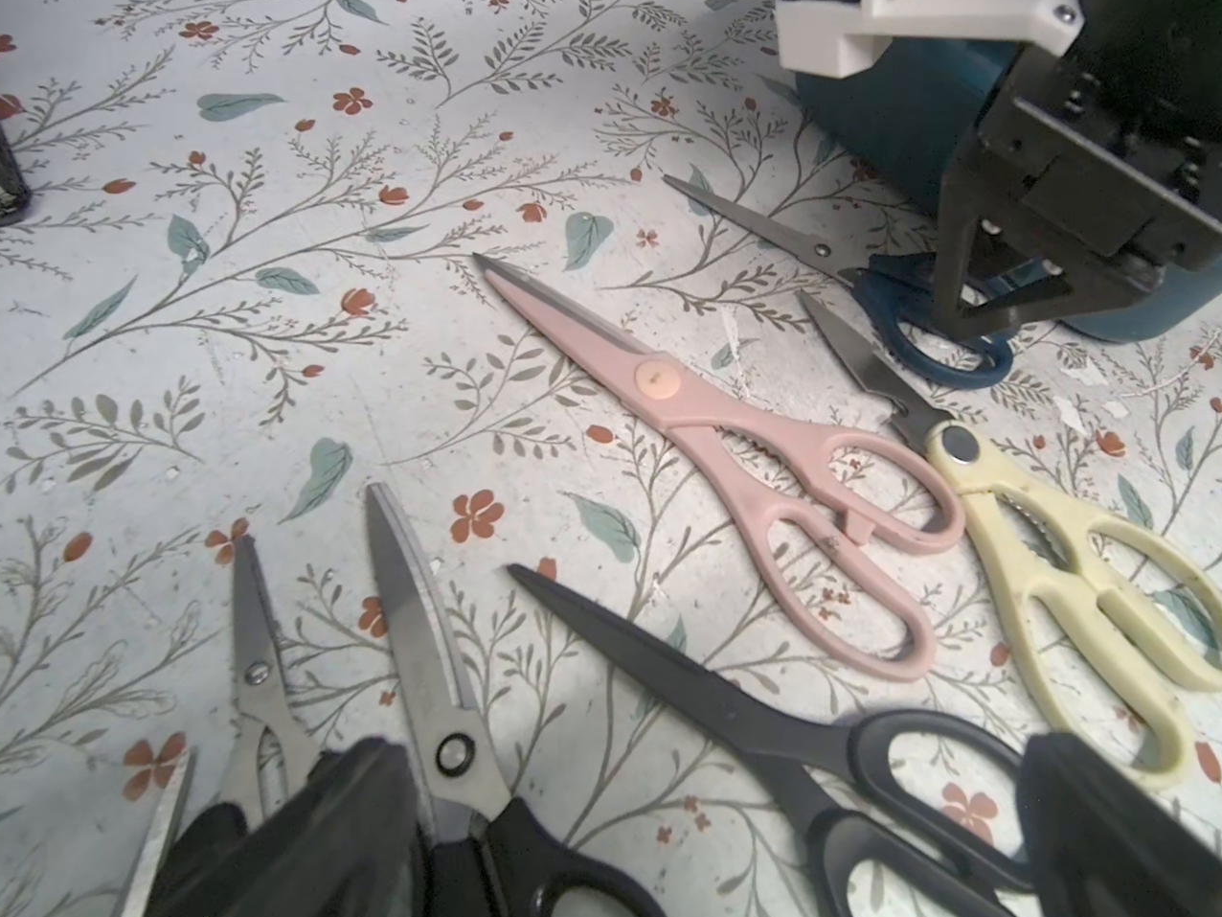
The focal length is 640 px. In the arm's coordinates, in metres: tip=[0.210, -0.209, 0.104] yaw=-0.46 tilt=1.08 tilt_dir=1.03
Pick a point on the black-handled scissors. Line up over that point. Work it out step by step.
Black-handled scissors: pixel (776, 744)
Spot straight below the gripper: (657, 814)
Error right in the image ≈ 0.032 m
Error up in the image ≈ 0.016 m
Image right, in the arm's axes = (cos(yaw), sin(yaw)) = (cos(-0.46), sin(-0.46)) = (0.896, -0.444)
Image up, in the arm's axes = (-sin(yaw), cos(yaw)) = (0.444, 0.896)
Move = error right · image right + error up · image up = 0.032 · (0.896, -0.444) + 0.016 · (0.444, 0.896) = (0.036, 0.000) m
New position = tip + move = (0.210, -0.209) + (0.036, 0.000) = (0.246, -0.209) m
Distance to move = √(0.036² + 0.000²) = 0.036 m
Already lined up (within 0.02 m)? 0.036 ≥ 0.02, so no
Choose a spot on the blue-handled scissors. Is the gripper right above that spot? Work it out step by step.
Blue-handled scissors: pixel (891, 285)
Spot straight below the gripper: (657, 814)
Error right in the image ≈ 0.092 m
Error up in the image ≈ 0.183 m
Image right, in the arm's axes = (cos(yaw), sin(yaw)) = (cos(-0.46), sin(-0.46)) = (0.896, -0.444)
Image up, in the arm's axes = (-sin(yaw), cos(yaw)) = (0.444, 0.896)
Move = error right · image right + error up · image up = 0.092 · (0.896, -0.444) + 0.183 · (0.444, 0.896) = (0.164, 0.123) m
New position = tip + move = (0.210, -0.209) + (0.164, 0.123) = (0.374, -0.086) m
Distance to move = √(0.164² + 0.123²) = 0.205 m
Lined up (within 0.02 m)? 0.205 ≥ 0.02, so no
